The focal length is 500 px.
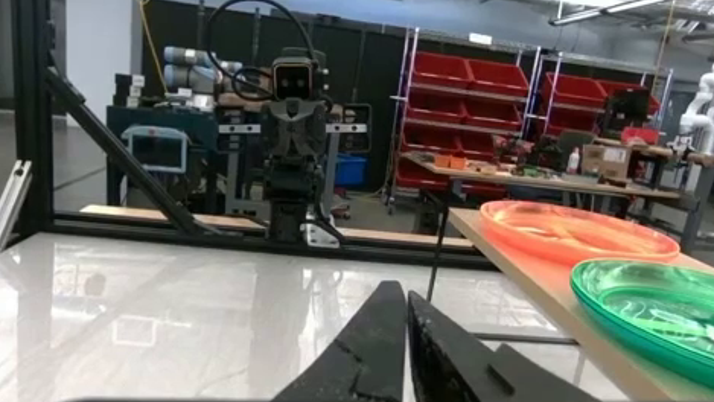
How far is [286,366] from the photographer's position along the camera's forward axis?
446mm

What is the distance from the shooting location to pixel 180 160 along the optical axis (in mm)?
2523

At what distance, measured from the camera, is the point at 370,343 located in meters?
0.074

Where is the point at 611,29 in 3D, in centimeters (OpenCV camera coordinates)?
(259.5, -174.4, 509.0)

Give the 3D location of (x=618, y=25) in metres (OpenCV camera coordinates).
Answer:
(2.671, -1.790, 5.087)

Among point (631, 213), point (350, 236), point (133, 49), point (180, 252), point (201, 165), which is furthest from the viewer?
point (133, 49)

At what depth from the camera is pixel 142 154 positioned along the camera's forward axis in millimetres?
2485

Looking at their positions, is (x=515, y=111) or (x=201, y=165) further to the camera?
(x=515, y=111)

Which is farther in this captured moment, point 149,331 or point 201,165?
point 201,165

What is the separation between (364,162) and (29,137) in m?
3.633

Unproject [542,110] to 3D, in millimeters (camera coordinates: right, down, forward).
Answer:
(1588, -771, 4255)

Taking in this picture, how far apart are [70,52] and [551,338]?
5517mm

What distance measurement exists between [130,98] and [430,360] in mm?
2800

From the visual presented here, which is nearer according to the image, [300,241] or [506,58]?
[300,241]

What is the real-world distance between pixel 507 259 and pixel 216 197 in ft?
8.922

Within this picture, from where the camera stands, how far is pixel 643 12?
492.3 centimetres

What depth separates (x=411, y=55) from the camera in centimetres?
419.2

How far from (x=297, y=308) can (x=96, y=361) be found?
8.47 inches

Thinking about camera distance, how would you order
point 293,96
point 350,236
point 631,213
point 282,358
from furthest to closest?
1. point 631,213
2. point 350,236
3. point 293,96
4. point 282,358

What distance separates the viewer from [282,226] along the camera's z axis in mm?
736

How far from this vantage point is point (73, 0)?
4.804 m

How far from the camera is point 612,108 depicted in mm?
4104

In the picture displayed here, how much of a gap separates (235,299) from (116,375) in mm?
176
